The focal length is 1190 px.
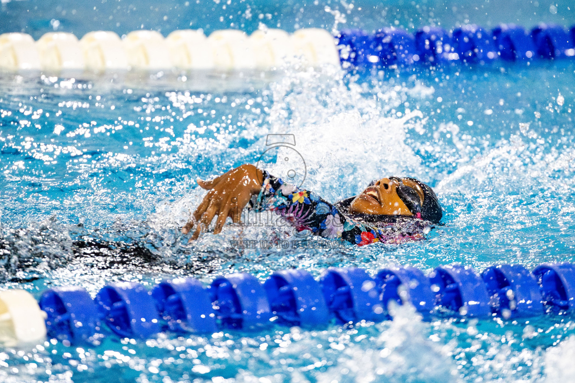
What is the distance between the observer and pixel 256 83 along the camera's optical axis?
367 inches

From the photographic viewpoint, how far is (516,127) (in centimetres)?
858

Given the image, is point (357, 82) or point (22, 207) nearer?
point (22, 207)

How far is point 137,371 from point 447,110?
6.13 meters

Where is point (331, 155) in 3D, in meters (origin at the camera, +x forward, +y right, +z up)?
(6.96, 0.26, 0.21)

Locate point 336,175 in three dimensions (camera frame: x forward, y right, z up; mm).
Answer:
(6637, 276, 87)

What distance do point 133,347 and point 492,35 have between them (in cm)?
817

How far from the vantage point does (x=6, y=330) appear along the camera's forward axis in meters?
3.40

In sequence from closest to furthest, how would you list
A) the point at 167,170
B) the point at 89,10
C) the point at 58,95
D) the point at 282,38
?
1. the point at 167,170
2. the point at 58,95
3. the point at 282,38
4. the point at 89,10

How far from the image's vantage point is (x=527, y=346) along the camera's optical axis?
3805 millimetres

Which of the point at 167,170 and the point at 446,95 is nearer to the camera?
the point at 167,170

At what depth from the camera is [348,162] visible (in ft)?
22.6

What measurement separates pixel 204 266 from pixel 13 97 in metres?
4.18

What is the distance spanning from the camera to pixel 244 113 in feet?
27.3

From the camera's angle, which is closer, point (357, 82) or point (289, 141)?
point (289, 141)

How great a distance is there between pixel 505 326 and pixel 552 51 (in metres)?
7.46

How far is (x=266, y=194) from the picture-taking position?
4.27 meters

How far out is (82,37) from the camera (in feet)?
38.1

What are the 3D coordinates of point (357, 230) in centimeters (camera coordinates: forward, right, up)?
(470, 28, -16)

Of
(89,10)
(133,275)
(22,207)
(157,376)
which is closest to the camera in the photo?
(157,376)

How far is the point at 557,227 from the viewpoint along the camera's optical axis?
227 inches

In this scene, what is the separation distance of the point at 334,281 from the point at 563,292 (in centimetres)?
84

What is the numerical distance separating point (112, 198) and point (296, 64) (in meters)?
4.34
